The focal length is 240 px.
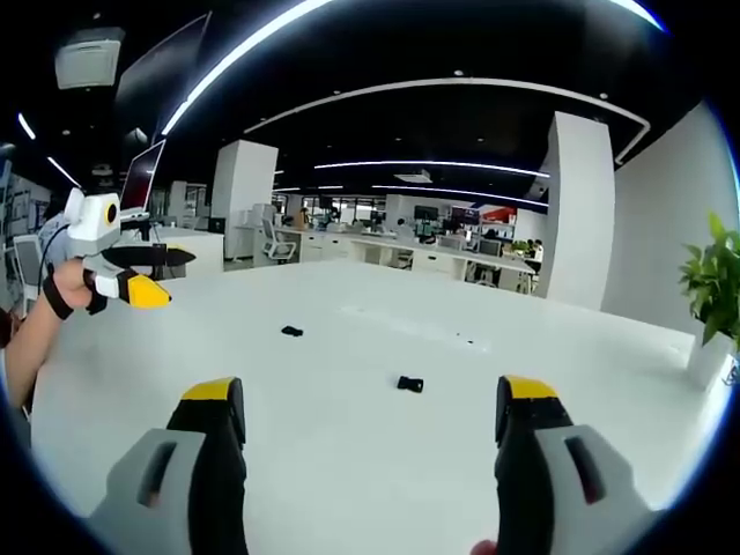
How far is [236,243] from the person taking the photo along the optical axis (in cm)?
407.3

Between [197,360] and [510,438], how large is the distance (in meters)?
0.31

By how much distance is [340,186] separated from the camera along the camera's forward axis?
4617 millimetres

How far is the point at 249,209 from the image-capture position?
13.056 feet

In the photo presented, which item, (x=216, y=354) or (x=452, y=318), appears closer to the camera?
(x=216, y=354)

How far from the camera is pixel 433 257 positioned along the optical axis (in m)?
2.19

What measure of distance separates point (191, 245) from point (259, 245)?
198.6 centimetres

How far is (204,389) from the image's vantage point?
0.241 feet

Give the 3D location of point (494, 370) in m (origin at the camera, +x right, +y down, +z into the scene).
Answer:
(0.167, 0.127, 0.278)

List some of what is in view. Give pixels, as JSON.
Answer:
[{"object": "plant", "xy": [710, 273]}]

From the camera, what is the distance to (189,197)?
4.28m

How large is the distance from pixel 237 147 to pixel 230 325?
4794 millimetres

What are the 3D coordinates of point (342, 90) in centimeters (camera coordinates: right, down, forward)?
(-32.4, -223.3, 229.6)

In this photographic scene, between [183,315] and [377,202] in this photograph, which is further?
[377,202]

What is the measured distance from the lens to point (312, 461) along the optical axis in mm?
135

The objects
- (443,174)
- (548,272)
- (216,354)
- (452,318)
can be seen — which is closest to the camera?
(216,354)

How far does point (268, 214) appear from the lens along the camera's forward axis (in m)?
3.54

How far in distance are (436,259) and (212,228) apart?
418.8cm
